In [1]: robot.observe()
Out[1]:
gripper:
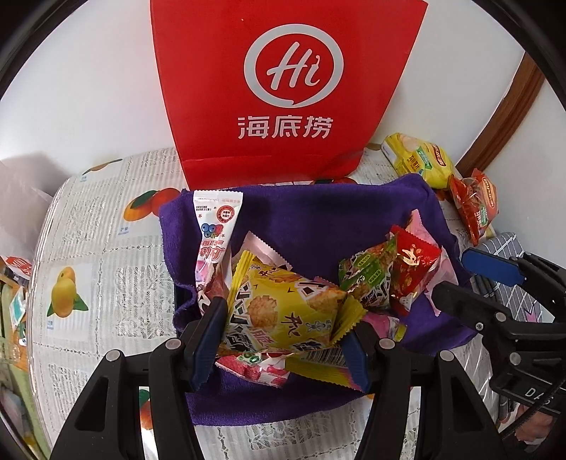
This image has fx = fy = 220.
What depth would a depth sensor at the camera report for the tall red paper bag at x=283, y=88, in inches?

Approx. 6.0 inches.

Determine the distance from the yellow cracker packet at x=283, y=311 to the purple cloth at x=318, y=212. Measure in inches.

Approx. 6.5 inches.

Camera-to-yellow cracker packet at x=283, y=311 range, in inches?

Approx. 3.8 inches.

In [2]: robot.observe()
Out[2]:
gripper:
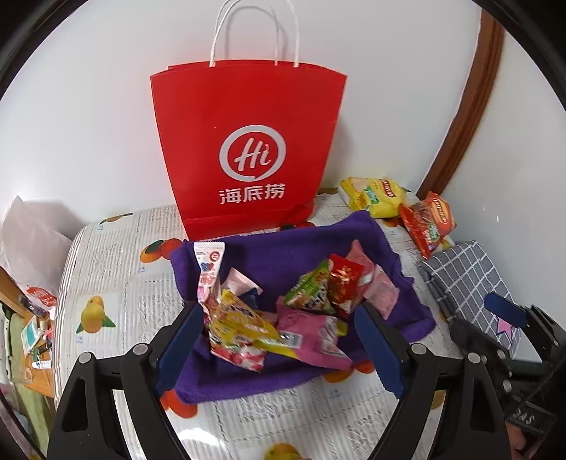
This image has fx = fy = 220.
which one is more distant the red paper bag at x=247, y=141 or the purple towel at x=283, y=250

The purple towel.

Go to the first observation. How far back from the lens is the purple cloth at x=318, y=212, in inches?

Approx. 9.5 inches.

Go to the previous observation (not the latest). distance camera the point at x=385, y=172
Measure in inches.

Approx. 12.7 inches.

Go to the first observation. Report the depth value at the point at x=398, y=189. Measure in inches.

Approx. 10.0 inches.

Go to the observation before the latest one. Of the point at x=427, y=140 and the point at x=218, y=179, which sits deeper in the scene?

The point at x=427, y=140.

